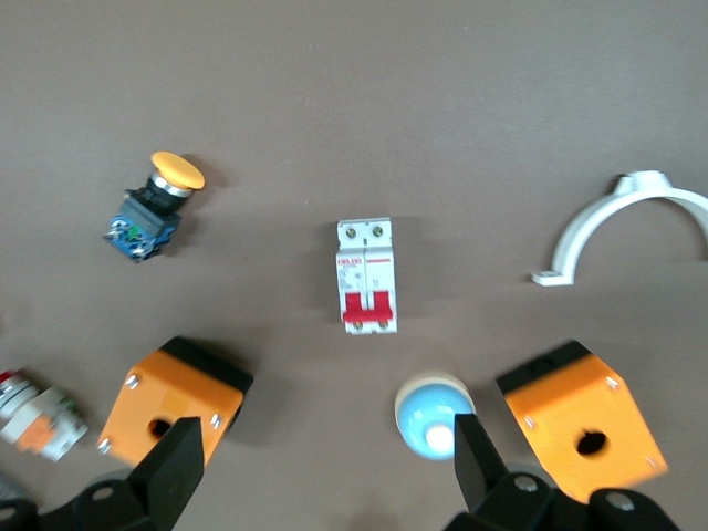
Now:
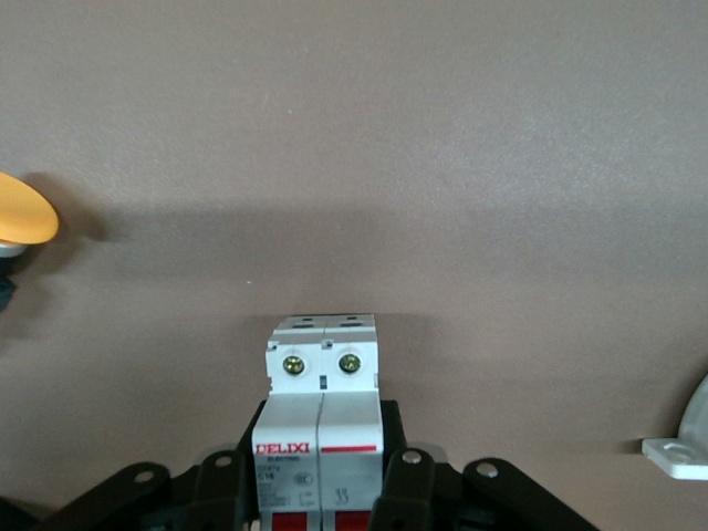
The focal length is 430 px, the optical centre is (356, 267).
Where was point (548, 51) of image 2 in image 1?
[456, 60]
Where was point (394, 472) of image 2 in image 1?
on the gripper
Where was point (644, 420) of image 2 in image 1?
[532, 261]
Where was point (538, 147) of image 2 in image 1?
[456, 113]
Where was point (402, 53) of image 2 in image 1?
[378, 69]
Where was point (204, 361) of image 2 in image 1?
[285, 249]
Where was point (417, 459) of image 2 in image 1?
on the gripper
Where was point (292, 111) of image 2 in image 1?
[322, 106]
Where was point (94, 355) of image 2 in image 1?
[226, 252]
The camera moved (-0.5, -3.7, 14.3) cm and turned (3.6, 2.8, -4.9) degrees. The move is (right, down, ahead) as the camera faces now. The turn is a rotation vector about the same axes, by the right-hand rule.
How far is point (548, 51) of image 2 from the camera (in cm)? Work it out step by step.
Match in image 1: (456, 60)
Lens distortion: small
Corrected for the turn = (456, 60) rotated by (-3.6, -2.8, 4.9) degrees = (447, 102)
Shift in x = 447 − 548 = -101 px
Pixels from centre = 447 − 356 = 91 px
Depth = (focal length × move right − pixels from centre × move ahead) / shift = (430 × (-0.5) − 91 × 14.3) / (-101) = (-215 − 1301.3) / (-101) = -1516.3 / (-101) = 15.0 cm
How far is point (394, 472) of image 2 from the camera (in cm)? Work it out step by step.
Match in image 1: it moves with the camera, so can't triangulate
Depth ≈ 10.9 cm
